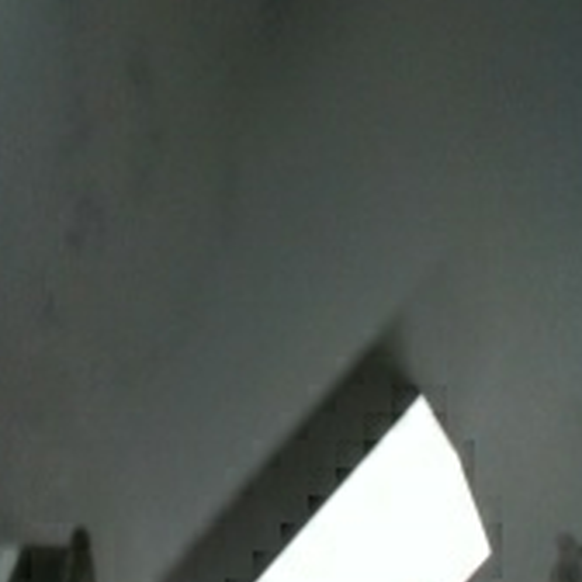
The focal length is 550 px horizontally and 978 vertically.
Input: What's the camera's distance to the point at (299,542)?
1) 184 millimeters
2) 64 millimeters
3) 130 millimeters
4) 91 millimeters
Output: 1
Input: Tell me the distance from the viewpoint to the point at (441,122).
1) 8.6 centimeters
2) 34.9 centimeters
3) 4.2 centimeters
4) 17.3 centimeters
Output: 4
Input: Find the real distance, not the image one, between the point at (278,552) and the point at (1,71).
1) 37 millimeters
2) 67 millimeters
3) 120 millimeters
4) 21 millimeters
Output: 3
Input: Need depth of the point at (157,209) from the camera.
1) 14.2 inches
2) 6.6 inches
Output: 2
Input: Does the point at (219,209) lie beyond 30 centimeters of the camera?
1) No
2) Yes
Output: 1
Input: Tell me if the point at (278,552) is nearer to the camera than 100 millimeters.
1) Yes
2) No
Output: 2
